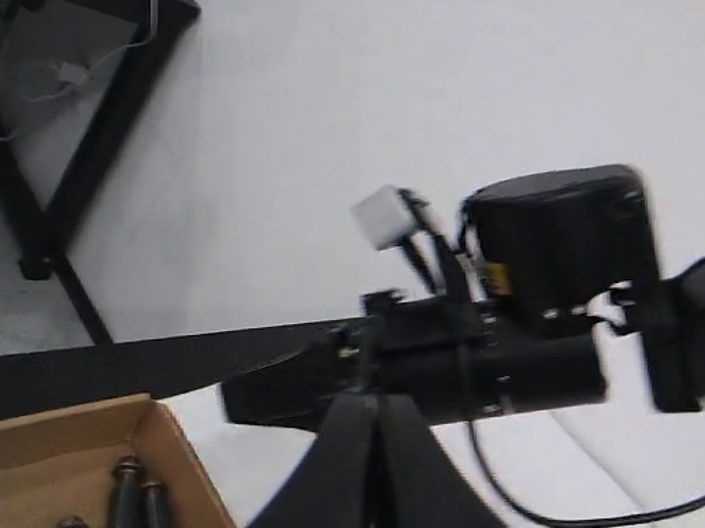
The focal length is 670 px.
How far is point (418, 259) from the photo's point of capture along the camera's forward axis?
1.157ft

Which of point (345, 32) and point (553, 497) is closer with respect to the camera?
point (553, 497)

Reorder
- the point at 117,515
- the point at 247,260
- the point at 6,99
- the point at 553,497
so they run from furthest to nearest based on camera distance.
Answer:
1. the point at 6,99
2. the point at 247,260
3. the point at 553,497
4. the point at 117,515

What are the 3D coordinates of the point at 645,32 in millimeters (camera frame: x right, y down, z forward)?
(309, -245, 714)

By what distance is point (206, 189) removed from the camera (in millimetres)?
1215

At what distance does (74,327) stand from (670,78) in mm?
1318

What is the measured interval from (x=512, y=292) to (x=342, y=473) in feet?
0.794

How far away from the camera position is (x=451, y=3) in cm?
86.6

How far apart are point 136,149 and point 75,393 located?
0.960 meters

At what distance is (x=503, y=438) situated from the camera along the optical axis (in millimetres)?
731

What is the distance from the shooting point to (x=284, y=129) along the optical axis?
107.7 cm

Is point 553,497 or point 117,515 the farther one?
point 553,497

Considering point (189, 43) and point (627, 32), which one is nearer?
point (627, 32)

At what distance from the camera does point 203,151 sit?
1.211 m

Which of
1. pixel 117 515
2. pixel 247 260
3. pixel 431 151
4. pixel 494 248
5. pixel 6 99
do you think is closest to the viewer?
pixel 494 248

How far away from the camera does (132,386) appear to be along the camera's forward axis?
19.84 inches

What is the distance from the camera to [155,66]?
49.67 inches

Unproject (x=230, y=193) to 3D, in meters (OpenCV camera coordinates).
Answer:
(-0.211, -0.122, 1.172)

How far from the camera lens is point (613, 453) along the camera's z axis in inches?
31.24

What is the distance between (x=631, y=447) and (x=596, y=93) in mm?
405

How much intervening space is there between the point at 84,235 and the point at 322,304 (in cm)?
71.8

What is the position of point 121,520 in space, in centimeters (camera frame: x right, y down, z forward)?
(-13.7, 15.2, 40.6)

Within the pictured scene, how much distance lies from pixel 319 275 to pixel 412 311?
2.389 feet
